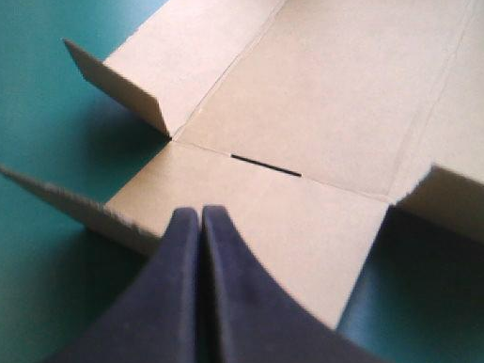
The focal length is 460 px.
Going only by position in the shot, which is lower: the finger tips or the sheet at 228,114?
In the shot, the finger tips appear lower than the sheet at 228,114.

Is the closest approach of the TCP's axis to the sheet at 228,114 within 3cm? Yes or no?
no

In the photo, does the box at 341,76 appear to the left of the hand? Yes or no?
no

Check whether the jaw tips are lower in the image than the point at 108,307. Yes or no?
No.

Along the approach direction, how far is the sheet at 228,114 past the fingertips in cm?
Looks like 26.5cm.

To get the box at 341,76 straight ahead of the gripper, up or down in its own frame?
It's down in the gripper's frame.

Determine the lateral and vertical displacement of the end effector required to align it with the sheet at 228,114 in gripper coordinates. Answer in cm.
You'd move 2.8cm to the right and 6.3cm down.

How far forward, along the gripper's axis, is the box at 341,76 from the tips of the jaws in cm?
Around 27.2cm to go.

